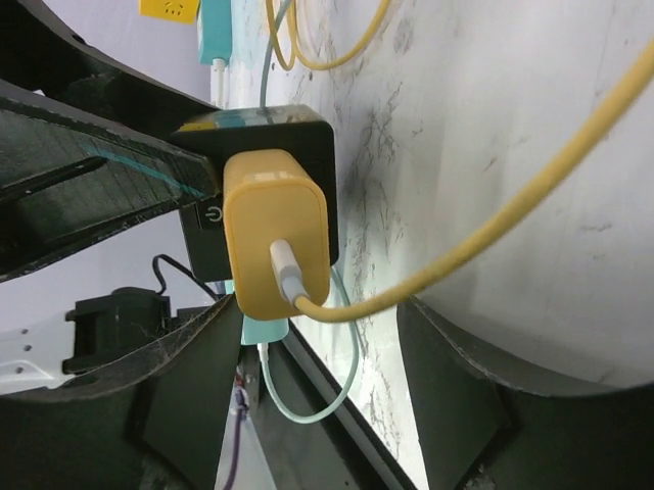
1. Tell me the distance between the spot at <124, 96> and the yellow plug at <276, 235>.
12.3 centimeters
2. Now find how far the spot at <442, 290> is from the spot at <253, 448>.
33.8 centimeters
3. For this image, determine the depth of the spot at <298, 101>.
25.4 centimeters
